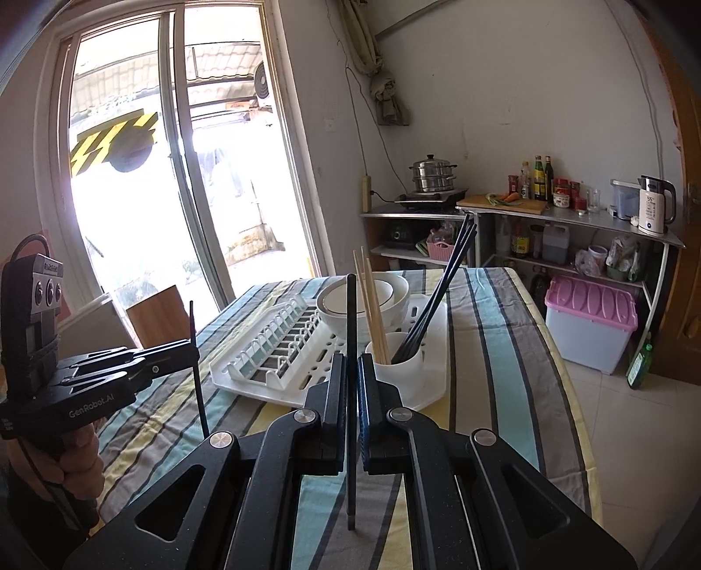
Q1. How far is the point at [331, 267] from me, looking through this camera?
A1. 66.2 inches

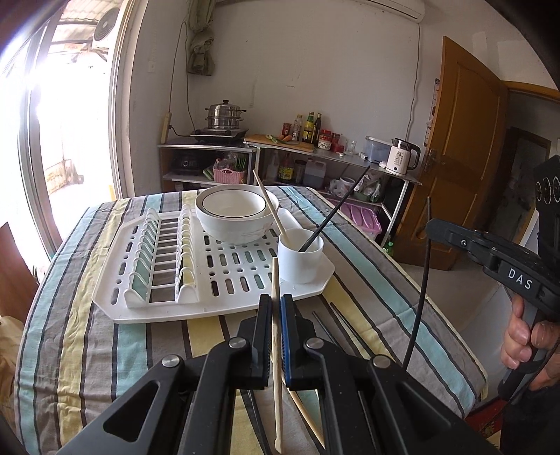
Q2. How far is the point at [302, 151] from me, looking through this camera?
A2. 47.7 inches

